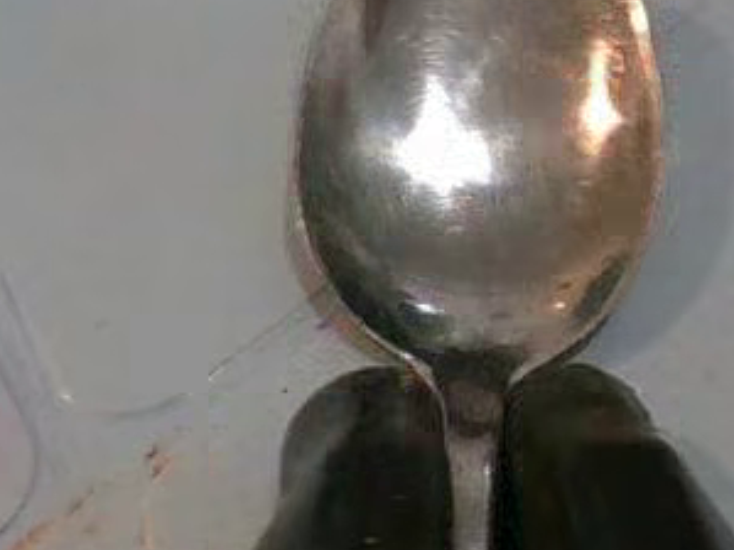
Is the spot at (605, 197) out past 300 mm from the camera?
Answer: No
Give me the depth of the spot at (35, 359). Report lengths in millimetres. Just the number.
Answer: 110
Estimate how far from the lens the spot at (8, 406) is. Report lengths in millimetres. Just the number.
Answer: 106
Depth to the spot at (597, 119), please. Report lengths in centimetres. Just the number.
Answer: 11.0
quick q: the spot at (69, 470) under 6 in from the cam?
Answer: Yes
